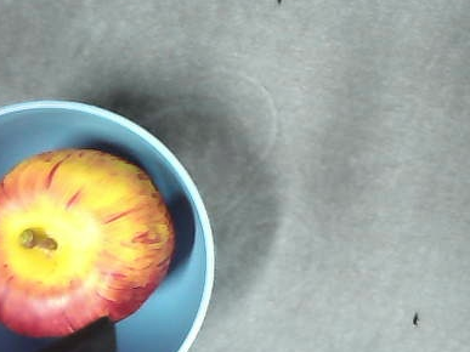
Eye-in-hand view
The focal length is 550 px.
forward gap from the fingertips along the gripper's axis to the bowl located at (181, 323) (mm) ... 78
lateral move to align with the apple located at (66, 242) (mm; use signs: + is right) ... -86
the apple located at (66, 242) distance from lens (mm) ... 195
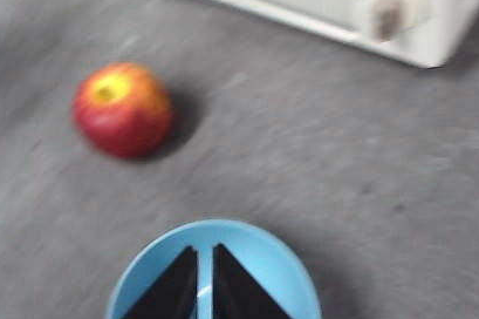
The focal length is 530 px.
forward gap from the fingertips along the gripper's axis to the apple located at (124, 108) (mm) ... 267
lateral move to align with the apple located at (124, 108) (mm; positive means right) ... -58
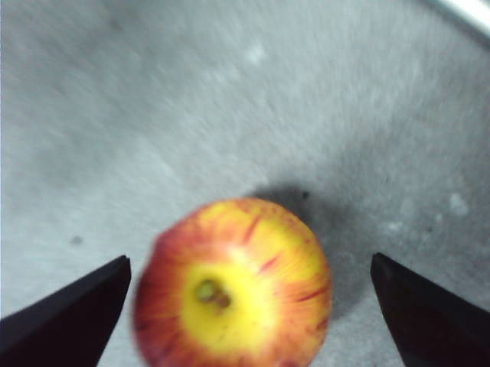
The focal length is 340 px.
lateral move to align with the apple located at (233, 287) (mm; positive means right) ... -6
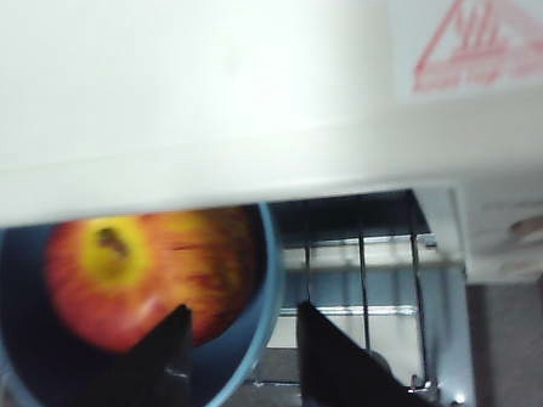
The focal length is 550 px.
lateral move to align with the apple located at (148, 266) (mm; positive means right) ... -31
